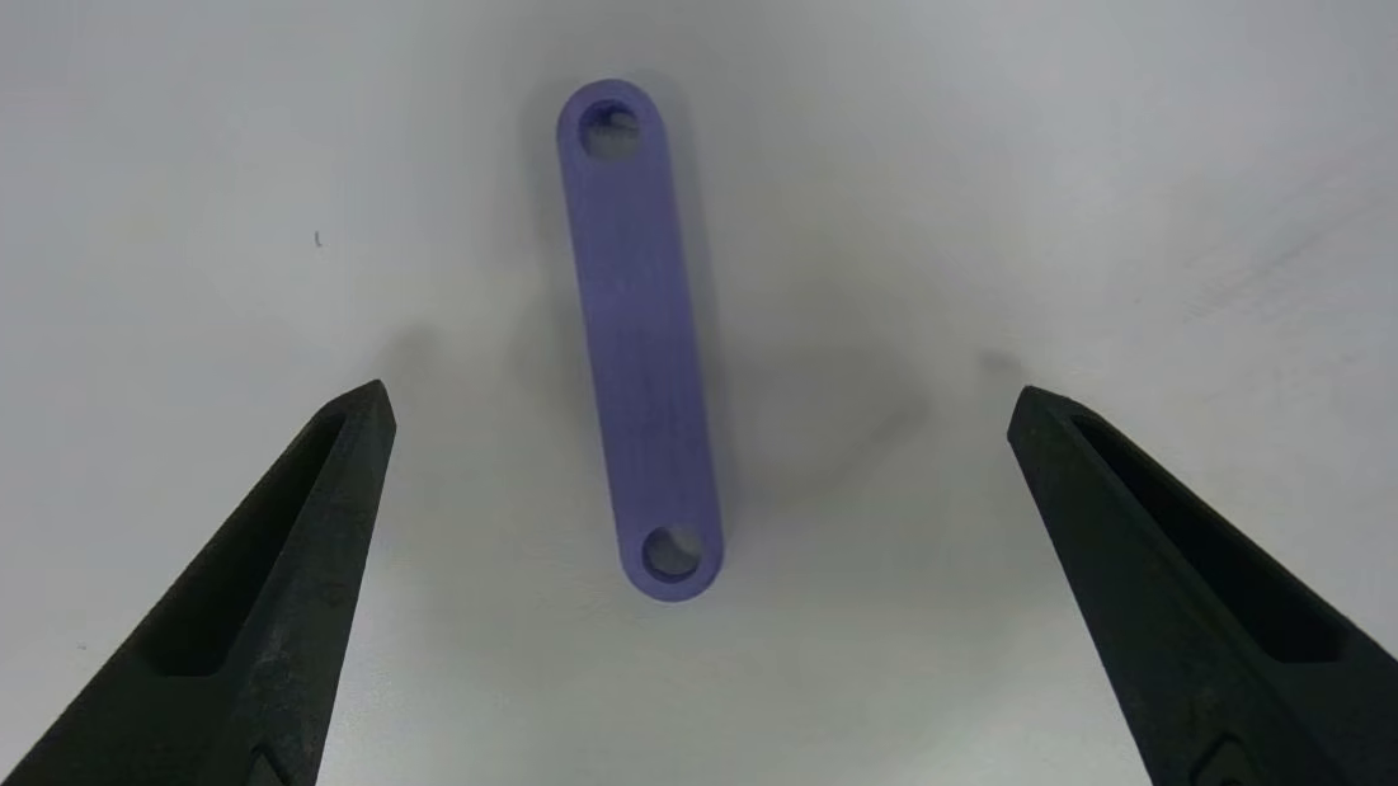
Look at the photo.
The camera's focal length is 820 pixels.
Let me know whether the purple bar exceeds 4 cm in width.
No.

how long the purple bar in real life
8.8 cm end to end.

